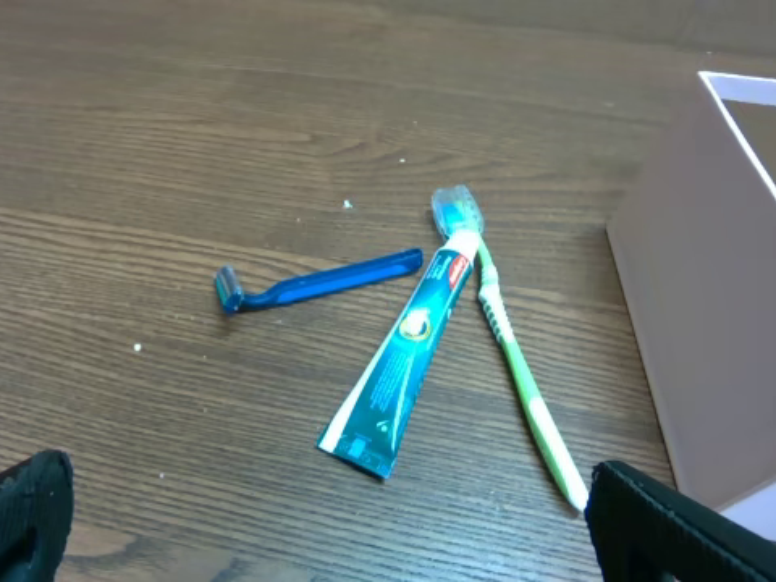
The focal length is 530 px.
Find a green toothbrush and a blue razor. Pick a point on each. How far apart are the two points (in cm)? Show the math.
Green toothbrush: at (456, 210), depth ≈ 31.1 cm
Blue razor: at (338, 280), depth ≈ 28.4 cm
Gap in the image plane ≈ 8.2 cm
Depth gap = 31.1 - 28.4 = 2.7 cm
Distance = sqrt(gap in the image plane^2 + depth gap^2) = sqrt(8.2^2 + 2.7^2) = 8.6 cm
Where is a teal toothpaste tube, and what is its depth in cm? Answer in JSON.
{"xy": [362, 434], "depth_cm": 22.4}
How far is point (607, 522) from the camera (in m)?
0.089
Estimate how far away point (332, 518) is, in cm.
20.8
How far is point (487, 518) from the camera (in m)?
0.212
